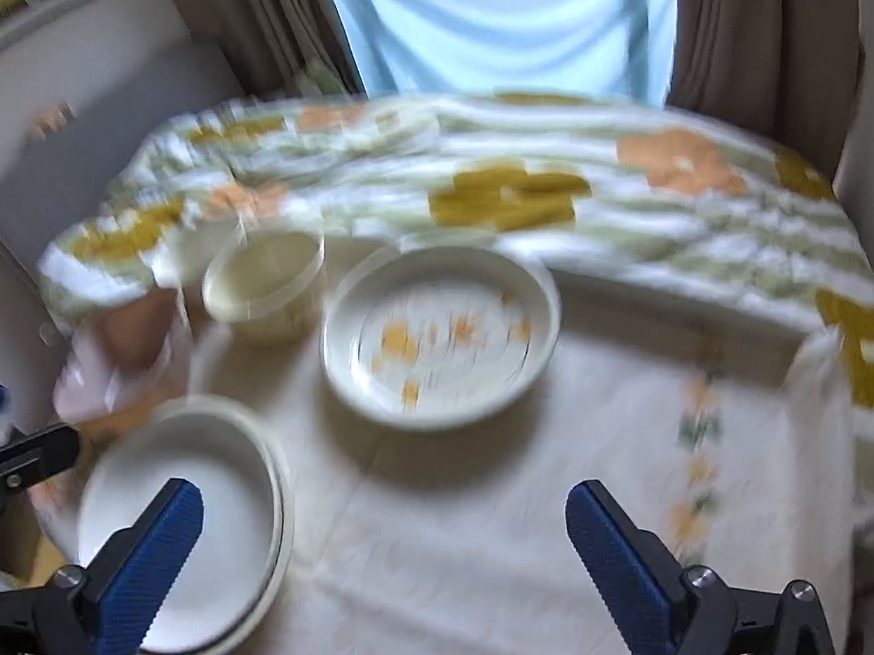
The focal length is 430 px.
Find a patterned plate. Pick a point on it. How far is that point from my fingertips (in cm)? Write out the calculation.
Where the fingertips would meet: at (384, 480), depth ≈ 12.9 cm
Patterned plate: at (434, 337), depth ≈ 32.8 cm
Forward = object depth − fingertip depth = 32.8 − 12.9 = 19.9 cm
Right of the fingertips ≈ 4.0 cm
Down from the fingertips ≈ -5.5 cm
Straight-line distance = √(forward² + right² + down²) = √(19.9² + 4.0² + (-5.5)²) = 21.0 cm
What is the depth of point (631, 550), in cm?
7.3
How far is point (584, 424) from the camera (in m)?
0.256
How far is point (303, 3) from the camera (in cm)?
107.0
